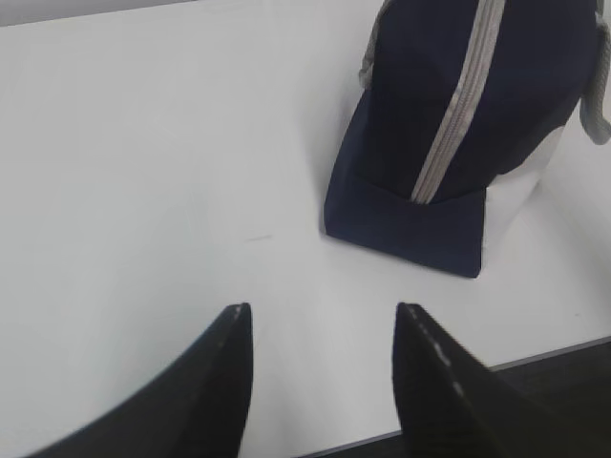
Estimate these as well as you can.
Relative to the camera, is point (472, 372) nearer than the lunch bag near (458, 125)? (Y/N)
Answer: Y
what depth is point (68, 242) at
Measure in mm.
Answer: 441 millimeters
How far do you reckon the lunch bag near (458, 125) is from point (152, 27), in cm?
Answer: 52.5 centimeters
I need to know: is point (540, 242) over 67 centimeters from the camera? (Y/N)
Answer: N
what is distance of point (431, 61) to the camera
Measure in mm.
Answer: 293 millimeters
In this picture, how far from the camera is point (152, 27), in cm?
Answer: 66.5 centimeters
